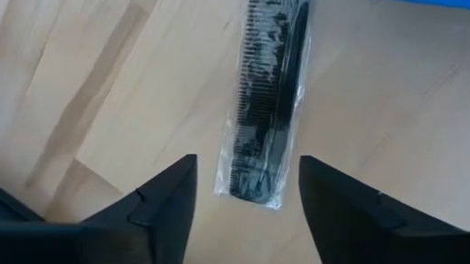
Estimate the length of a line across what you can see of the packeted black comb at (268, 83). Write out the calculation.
Real span ≈ 3.0 cm
Edges: (240, 80), (297, 87)
Apparent span = sqrt((297 - 240)^2 + (87 - 80)^2) = 57 px
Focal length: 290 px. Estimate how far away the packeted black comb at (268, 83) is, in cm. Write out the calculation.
Depth = focal length * real span / apparent span = 290 * 3.0 / 57 = 15.3 cm
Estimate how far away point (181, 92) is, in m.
0.164
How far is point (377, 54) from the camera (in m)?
0.143
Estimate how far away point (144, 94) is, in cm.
16.8
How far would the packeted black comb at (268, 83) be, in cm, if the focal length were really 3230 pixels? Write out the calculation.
Depth = focal length * real span / apparent span = 3230 * 3.0 / 57 = 170.0 cm
